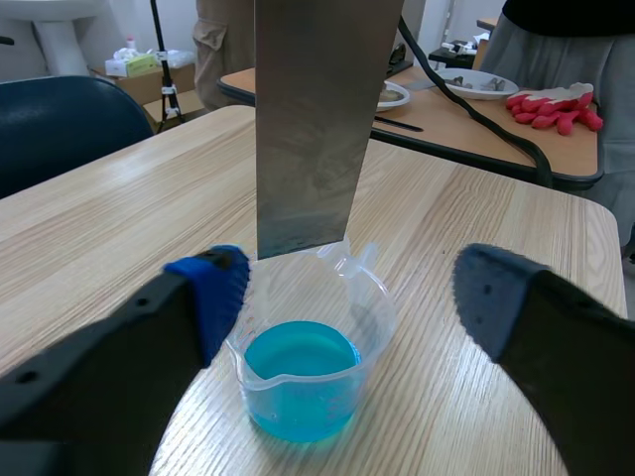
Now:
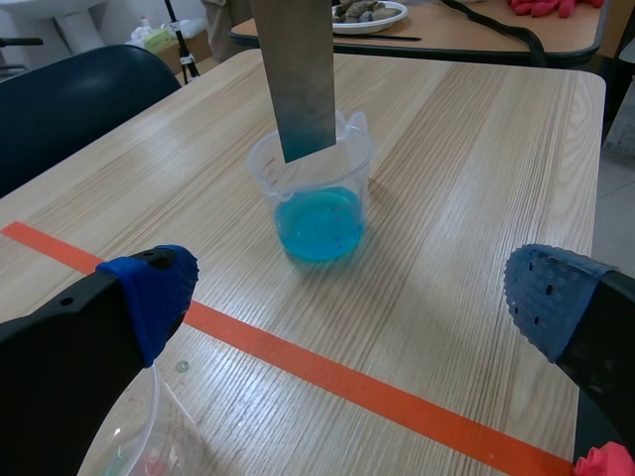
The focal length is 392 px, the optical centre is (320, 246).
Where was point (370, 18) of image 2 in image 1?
hidden
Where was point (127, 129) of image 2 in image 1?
[74, 180]
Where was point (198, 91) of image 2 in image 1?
[175, 144]
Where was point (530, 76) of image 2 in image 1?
[538, 197]
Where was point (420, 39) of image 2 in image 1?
[421, 129]
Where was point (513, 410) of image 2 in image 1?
out of view
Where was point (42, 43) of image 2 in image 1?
[13, 43]
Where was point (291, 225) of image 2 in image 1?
[265, 403]
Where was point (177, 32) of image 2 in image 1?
[163, 61]
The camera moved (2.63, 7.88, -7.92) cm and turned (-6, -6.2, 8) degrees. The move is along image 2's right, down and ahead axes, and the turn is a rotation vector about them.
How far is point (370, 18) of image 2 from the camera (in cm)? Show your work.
Same point in image 1: hidden, so can't triangulate
Estimated depth ≈ 72.6 cm
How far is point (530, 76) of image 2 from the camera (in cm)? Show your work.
Same point in image 1: (538, 197)
Lens distortion: small
Corrected for the turn = (538, 197) rotated by (6, 6.2, -8) degrees = (590, 113)
Shift in x = 590 - 530 = 60 px
Pixels from centre = 590 - 320 = 270 px
Depth = (focal length · move right - pixels from centre · move ahead) / shift = (392 · 2.63 - 270 · (-7.92)) / 60 = (1030.96 - (-2138.4)) / 60 = 3169.36 / 60 = 52.8 cm
